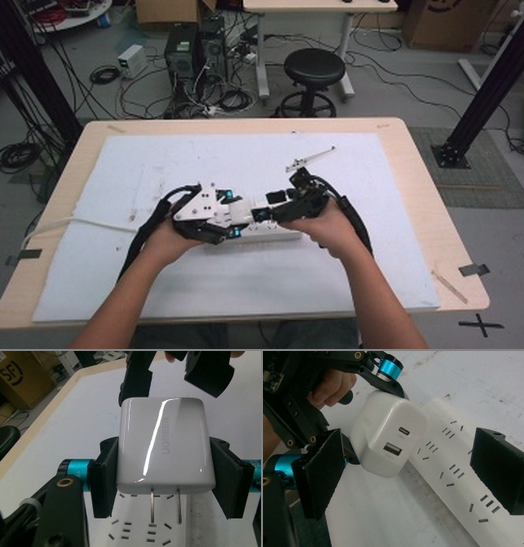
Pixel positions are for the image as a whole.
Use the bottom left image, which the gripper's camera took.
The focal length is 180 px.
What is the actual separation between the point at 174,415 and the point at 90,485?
0.06 m

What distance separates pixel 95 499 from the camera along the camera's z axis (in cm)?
8.0

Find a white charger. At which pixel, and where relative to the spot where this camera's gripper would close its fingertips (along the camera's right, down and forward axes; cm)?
[163, 445], offset (-0.3, -0.8, -2.0)

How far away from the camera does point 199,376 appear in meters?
0.10

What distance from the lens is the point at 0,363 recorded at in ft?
7.64

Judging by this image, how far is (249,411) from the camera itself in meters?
0.24

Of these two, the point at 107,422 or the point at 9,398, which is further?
the point at 9,398

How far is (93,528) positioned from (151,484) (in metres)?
0.16

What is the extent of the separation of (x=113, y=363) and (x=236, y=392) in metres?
0.40

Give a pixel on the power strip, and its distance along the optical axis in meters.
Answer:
(145,531), 0.159 meters

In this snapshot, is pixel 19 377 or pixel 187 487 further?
pixel 19 377

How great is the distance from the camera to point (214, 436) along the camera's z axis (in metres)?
0.24

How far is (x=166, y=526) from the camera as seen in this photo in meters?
0.15

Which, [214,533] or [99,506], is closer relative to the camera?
[99,506]

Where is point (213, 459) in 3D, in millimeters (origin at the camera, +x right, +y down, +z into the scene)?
(43, 6, 88)

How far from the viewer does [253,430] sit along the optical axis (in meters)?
0.22

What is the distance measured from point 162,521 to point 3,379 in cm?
290.4

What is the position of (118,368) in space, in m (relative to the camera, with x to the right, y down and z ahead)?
(-0.033, -0.234, 0.517)

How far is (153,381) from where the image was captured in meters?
0.40
